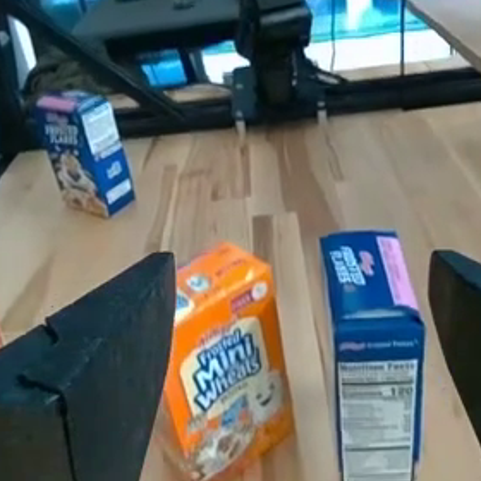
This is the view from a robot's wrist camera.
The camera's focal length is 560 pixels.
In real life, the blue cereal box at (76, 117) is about 5.1 inches long.
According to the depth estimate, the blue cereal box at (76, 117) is 20.9 inches from the camera.
